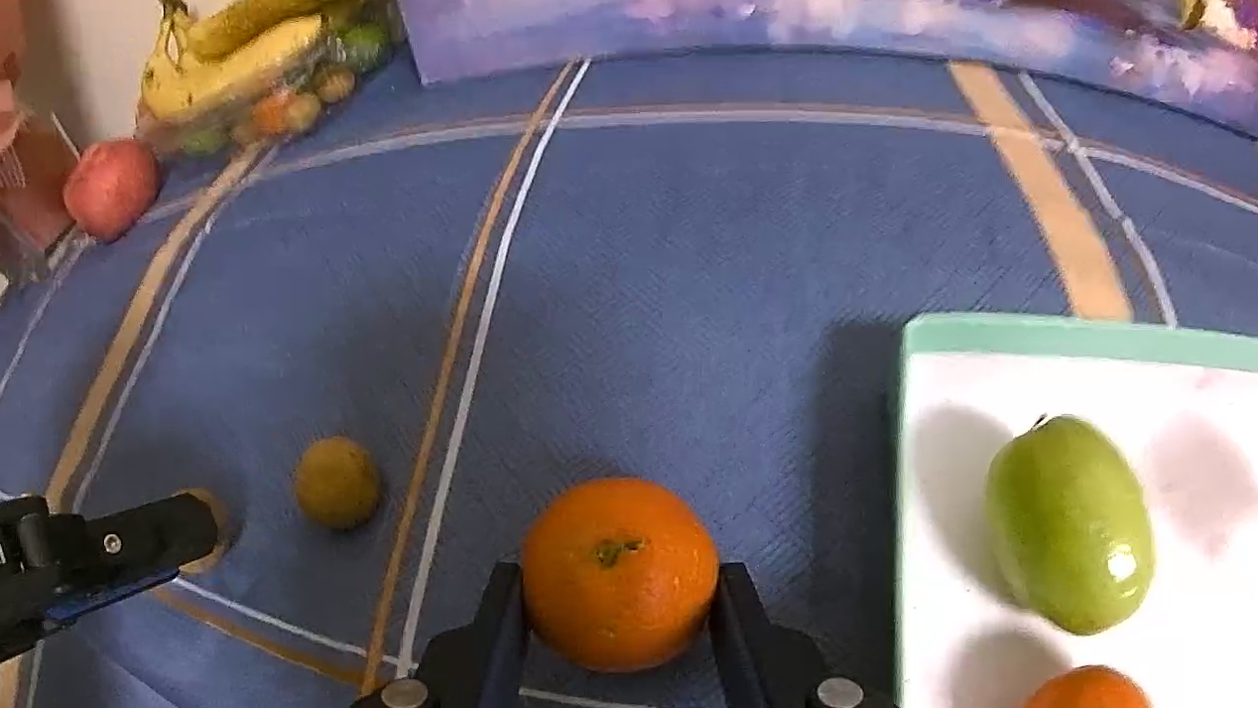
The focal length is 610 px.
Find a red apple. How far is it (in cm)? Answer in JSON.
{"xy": [111, 188], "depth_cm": 29.7}
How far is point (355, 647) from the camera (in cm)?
14.9
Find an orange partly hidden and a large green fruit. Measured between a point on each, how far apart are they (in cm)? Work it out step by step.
Orange partly hidden: pixel (618, 559), depth ≈ 10.4 cm
Large green fruit: pixel (1065, 501), depth ≈ 9.8 cm
Gap across the image ≈ 9.1 cm
Depth gap = 10.4 − 9.8 = 0.6 cm
Straight-line distance = √(gap across the image² + depth gap²) = √(9.1² + 0.6²) = 9.1 cm
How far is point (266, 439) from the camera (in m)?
0.191
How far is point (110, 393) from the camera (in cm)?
23.2
